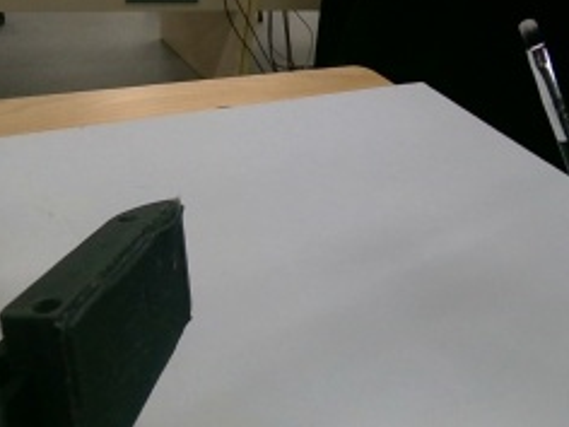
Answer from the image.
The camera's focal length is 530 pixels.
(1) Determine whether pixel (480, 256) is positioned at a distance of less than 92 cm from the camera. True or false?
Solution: true
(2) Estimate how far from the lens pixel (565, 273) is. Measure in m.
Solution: 0.373 m
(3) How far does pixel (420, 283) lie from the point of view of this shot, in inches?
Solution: 13.5 in
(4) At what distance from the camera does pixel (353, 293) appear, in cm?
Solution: 32.6 cm
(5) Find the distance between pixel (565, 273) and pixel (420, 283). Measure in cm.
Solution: 12.4 cm
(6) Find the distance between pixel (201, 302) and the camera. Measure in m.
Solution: 0.303 m
